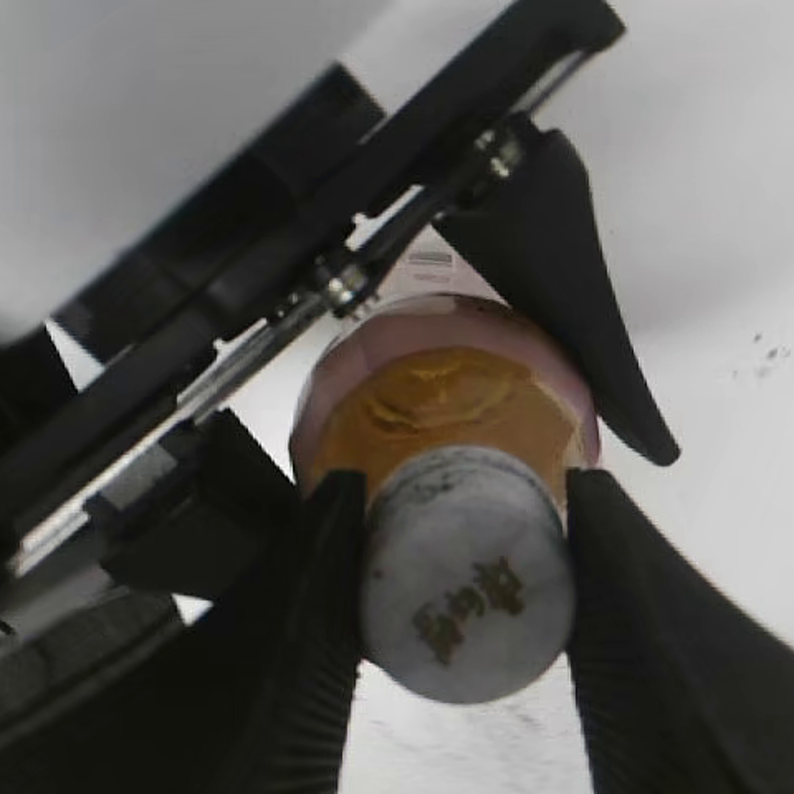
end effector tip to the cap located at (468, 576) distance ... 22 mm.
